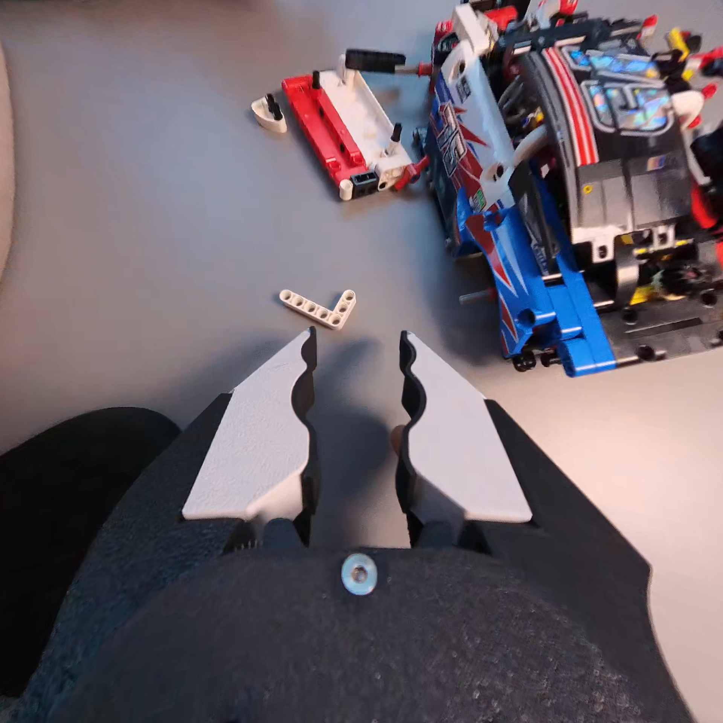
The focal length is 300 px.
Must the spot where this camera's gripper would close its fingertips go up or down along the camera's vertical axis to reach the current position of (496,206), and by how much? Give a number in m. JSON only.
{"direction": "up", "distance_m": 0.059}

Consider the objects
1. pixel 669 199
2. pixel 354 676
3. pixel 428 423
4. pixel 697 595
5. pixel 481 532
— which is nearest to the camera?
pixel 354 676

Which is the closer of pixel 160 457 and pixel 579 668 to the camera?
pixel 579 668

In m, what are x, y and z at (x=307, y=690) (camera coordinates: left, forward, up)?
(0.007, 0.038, -0.042)

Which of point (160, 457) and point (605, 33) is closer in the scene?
point (160, 457)

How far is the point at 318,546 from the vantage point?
152 millimetres

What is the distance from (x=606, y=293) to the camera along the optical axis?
0.409 ft

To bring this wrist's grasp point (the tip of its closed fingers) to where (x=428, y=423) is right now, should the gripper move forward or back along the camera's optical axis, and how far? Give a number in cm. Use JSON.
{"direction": "back", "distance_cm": 6.9}

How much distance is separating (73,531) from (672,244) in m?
0.281

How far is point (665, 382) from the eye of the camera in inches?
6.37

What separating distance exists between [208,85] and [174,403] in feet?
0.735

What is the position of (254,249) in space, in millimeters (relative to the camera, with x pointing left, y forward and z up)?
(66, 188, 70)

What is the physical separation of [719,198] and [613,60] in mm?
72

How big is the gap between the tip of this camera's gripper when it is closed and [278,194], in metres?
0.115

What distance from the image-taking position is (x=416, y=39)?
0.217 m

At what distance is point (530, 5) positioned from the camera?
0.722 ft

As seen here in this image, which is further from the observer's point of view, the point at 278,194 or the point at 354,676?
the point at 278,194

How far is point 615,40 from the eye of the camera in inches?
4.89

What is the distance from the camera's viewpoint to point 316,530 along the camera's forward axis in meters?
0.153

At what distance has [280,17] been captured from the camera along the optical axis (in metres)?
0.226

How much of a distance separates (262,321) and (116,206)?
0.423 ft

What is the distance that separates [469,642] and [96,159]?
309 millimetres

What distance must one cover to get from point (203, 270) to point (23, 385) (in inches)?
4.74

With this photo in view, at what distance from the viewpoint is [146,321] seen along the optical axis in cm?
18.0

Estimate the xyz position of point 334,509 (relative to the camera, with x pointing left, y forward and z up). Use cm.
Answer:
(1.4, 15.5, -7.6)

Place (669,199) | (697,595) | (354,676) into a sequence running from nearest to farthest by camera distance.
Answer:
(354,676) → (669,199) → (697,595)

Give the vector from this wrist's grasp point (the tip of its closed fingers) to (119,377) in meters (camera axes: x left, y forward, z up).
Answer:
(0.138, 0.021, -0.023)
